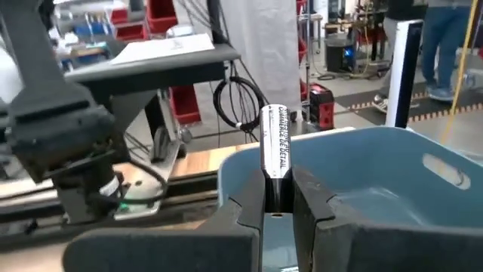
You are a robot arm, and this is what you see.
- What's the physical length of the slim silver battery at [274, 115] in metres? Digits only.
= 0.049
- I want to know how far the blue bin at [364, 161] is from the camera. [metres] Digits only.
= 0.281
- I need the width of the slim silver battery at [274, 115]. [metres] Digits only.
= 0.013
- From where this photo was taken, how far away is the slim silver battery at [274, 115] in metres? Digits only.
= 0.114
